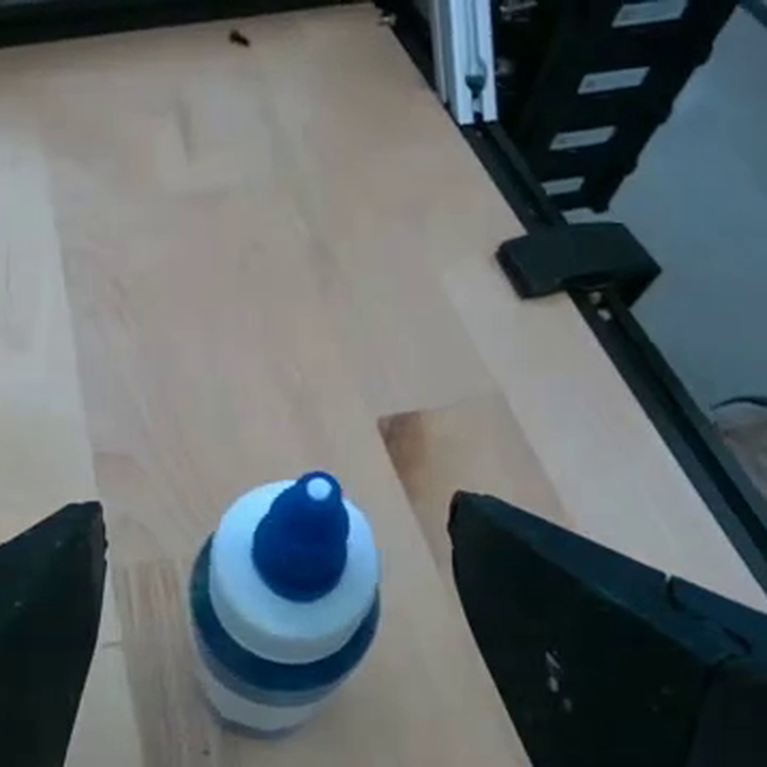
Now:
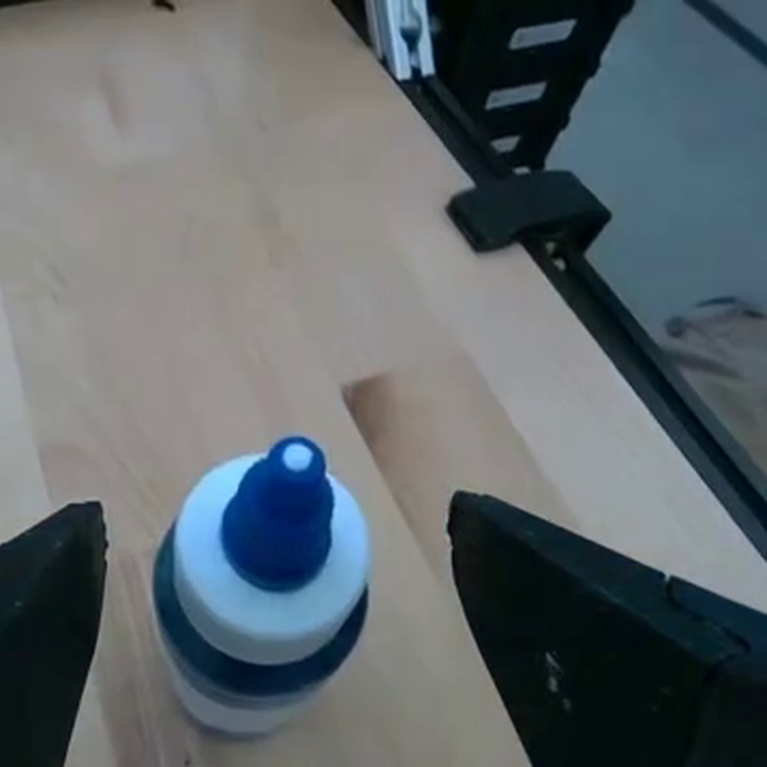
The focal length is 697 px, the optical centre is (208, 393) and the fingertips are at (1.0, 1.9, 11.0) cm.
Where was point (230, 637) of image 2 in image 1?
[256, 638]
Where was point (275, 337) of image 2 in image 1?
[319, 368]
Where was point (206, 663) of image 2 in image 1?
[233, 660]
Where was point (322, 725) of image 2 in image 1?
[337, 724]
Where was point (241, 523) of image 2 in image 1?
[269, 540]
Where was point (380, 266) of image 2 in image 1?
[425, 306]
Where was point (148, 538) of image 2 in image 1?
[188, 546]
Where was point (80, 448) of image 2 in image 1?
[131, 457]
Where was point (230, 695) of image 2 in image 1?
[253, 691]
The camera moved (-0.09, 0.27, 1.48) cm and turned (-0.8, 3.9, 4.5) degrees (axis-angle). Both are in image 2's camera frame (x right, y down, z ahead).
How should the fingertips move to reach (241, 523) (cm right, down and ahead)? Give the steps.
Match in image 1: (269, 540)
Lens distortion: small
With the camera's turn undone = (269, 540) rotated by (0.8, -3.9, -4.5) degrees = (232, 526)
Shift in x = 232 - 241 = -9 px, too small to triangulate
Depth ≈ 8.5 cm
Right of the camera = (x - centre x) × depth / focal length = (241 - 208) × 8.5 / 697 = 0.4 cm
Down from the camera = (y - centre y) × depth / focal length = (523 - 393) × 8.5 / 697 = 1.6 cm
Offset = (right, down, depth) - fingertips = (0.4, 1.6, 8.5) - (1.0, 1.9, 11.0) = (-0.6, -0.3, -2.5) cm
Between the fingers? maybe
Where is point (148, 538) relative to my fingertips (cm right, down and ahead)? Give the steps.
Match in image 1: (188, 546)
Lens distortion: small
With the camera's turn undone = (188, 546) rotated by (0.8, -3.9, -4.5) degrees = (152, 539)
Shift in x = 152 - 148 = 4 px, too small to triangulate
Depth ≈ 17.6 cm
Right of the camera = (x - centre x) × depth / focal length = (148 - 208) × 17.6 / 697 = -1.5 cm
Down from the camera = (y - centre y) × depth / focal length = (538 - 393) × 17.6 / 697 = 3.7 cm
Offset = (right, down, depth) - fingertips = (-1.5, 3.7, 17.6) - (1.0, 1.9, 11.0) = (-2.5, 1.8, 6.6) cm
Between the fingers? no
